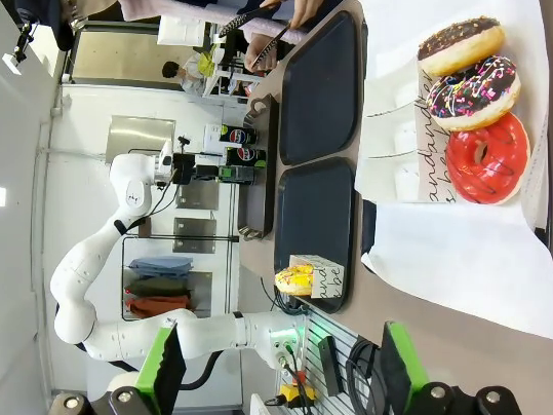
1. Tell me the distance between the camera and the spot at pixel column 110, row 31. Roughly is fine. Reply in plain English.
That's 4.3 metres.
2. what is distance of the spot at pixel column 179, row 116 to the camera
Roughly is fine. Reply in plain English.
Depth: 4.5 metres.
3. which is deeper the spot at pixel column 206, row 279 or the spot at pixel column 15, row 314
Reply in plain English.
The spot at pixel column 206, row 279, by depth.
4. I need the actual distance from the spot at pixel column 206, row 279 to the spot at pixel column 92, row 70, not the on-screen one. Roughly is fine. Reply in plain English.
Around 3.2 metres.
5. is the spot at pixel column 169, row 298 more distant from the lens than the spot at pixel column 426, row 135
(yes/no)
Yes.
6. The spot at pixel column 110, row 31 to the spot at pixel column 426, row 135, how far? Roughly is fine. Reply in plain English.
It's about 5.2 metres.
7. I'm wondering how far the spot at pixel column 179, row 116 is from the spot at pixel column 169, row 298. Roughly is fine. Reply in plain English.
Straight line: 2.3 metres.
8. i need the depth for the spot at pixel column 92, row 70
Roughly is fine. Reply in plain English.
Roughly 4.3 metres from the viewpoint.
